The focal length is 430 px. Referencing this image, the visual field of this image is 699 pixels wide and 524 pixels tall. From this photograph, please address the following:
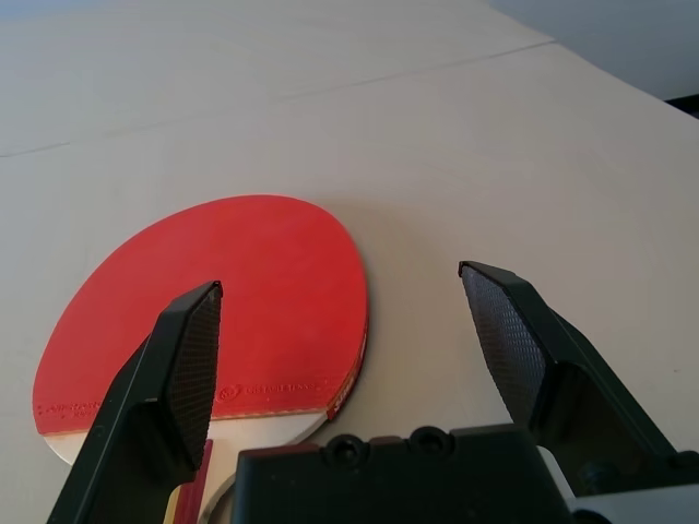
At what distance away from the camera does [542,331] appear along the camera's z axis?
3.58 inches

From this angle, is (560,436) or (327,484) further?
(560,436)

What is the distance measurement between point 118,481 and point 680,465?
8.8 cm

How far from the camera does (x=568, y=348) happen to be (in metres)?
0.086

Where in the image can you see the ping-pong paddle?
(258,304)

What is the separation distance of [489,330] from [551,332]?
25 millimetres

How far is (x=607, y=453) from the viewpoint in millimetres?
77

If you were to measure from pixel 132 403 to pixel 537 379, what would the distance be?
7.9 cm

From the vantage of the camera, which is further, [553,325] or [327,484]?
[553,325]

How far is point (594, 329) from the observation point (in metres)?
0.197

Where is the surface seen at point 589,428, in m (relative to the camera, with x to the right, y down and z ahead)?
(0.047, 0.032, 0.081)

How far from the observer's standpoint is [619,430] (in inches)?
2.86

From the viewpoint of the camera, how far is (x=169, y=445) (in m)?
0.084

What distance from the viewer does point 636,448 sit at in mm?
69

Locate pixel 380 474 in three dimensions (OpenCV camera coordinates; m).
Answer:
(0.005, 0.030, 0.061)

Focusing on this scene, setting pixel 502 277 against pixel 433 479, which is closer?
pixel 433 479

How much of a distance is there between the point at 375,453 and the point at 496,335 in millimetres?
59

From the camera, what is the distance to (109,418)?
74 millimetres
